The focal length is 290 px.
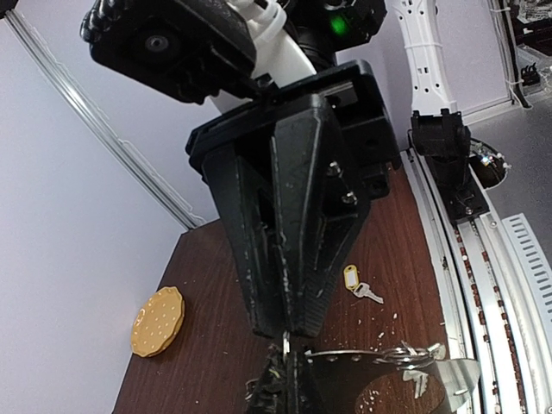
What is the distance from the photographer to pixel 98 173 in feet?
2.28

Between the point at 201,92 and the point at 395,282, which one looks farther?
the point at 395,282

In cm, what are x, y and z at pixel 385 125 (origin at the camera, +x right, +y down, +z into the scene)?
(4.6, -4.1, 12.4)

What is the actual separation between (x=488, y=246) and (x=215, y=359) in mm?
492

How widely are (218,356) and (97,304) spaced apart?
35.9 centimetres

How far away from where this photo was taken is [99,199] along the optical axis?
0.68m

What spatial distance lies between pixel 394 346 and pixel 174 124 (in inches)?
27.57

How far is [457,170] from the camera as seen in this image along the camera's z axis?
0.41 metres

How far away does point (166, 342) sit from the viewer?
21.87 inches

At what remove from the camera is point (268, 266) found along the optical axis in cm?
10.8

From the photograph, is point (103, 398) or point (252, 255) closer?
point (252, 255)

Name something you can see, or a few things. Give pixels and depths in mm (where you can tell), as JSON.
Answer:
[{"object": "keyring", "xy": [409, 354]}, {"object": "round yellow dotted disc", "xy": [158, 320], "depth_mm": 632}, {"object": "yellow tag", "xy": [355, 284], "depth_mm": 437}]

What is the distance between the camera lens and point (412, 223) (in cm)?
45.5

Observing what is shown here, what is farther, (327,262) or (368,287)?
(368,287)

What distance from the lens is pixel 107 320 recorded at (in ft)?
1.95

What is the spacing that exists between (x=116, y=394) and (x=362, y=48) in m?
0.95

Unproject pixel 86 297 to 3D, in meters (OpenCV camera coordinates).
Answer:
(-0.477, 0.199, 0.569)

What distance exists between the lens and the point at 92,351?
1.736 ft
